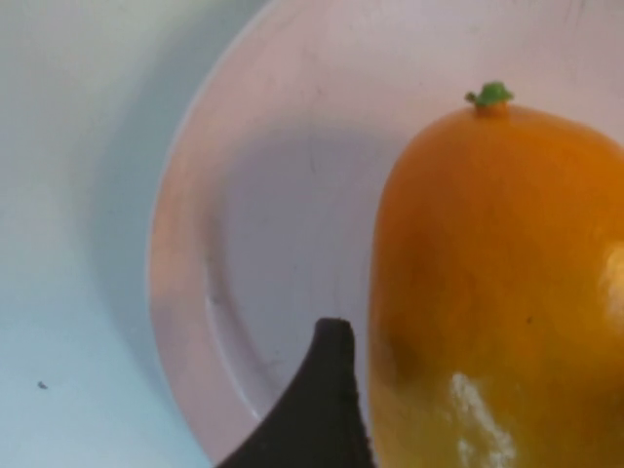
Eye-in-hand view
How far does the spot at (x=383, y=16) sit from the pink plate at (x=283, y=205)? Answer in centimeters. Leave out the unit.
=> 5.4
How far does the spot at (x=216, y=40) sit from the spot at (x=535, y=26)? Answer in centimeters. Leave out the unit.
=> 7.7
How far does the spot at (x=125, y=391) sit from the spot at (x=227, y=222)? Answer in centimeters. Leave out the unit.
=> 7.5
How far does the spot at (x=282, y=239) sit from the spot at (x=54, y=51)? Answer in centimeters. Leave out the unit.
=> 7.9
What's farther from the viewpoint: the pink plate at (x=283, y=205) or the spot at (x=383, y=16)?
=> pink plate at (x=283, y=205)
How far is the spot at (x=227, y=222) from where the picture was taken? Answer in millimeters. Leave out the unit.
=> 163
